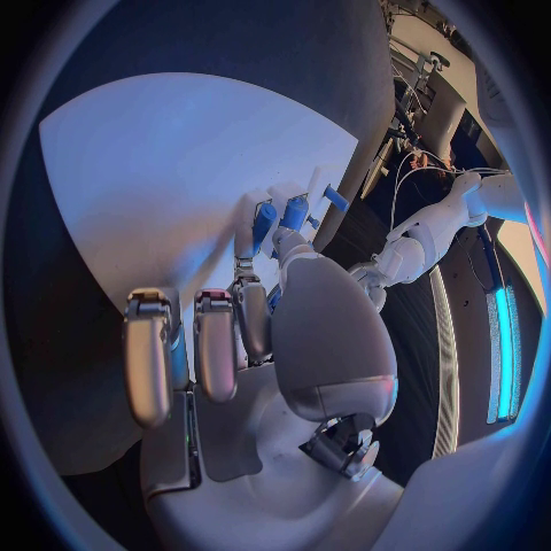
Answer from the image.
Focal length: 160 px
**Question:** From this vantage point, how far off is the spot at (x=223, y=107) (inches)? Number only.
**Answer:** 2.4

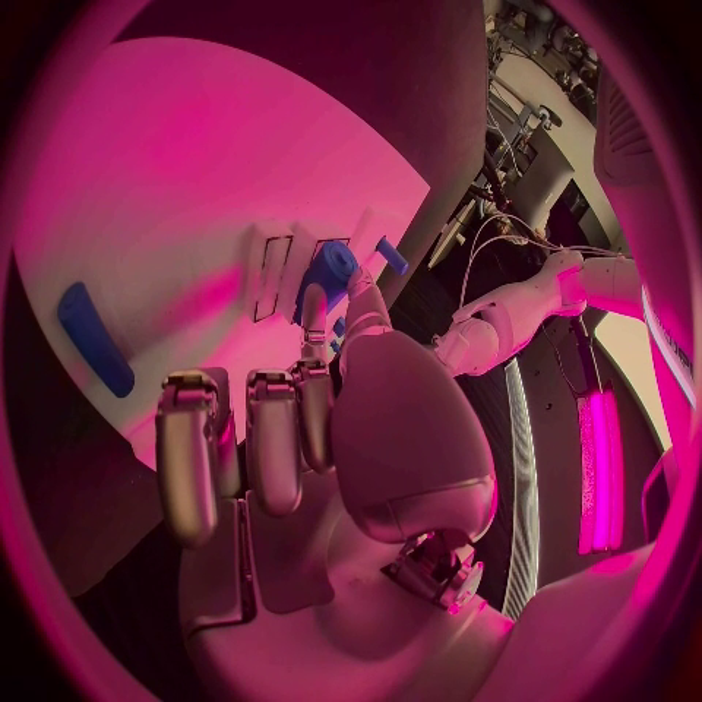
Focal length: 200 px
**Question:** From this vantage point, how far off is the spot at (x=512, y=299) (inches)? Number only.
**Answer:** 11.7

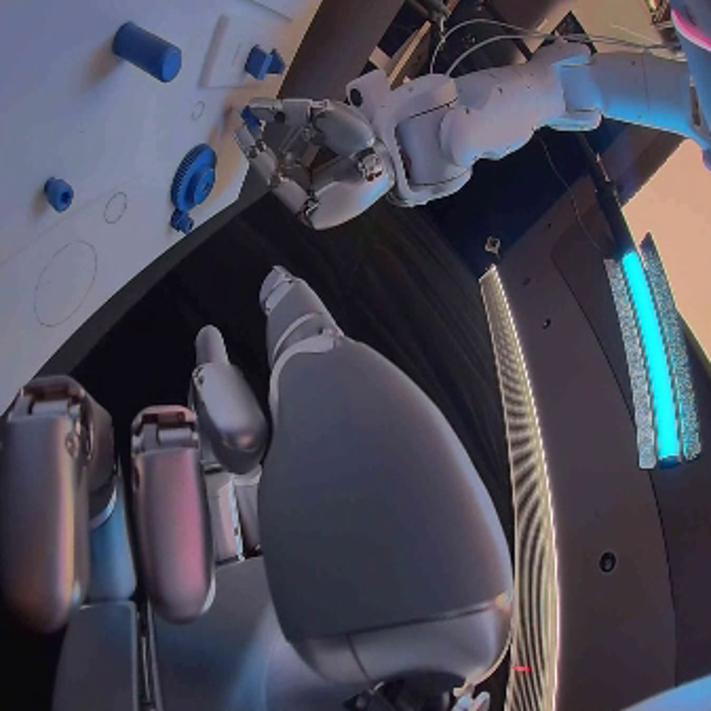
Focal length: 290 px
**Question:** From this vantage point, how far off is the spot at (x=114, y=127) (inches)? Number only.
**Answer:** 4.5

